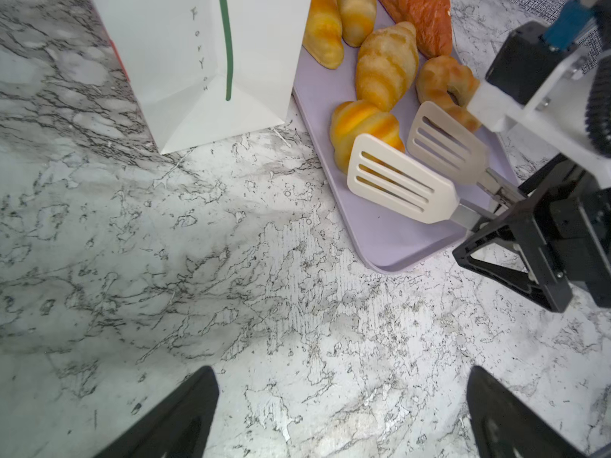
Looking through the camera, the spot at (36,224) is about 7.5 in away.
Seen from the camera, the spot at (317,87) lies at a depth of 10.9 in.
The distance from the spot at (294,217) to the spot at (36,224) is 6.7 in.
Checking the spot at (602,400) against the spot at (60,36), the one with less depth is the spot at (60,36).
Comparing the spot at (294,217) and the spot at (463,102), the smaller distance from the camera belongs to the spot at (294,217).
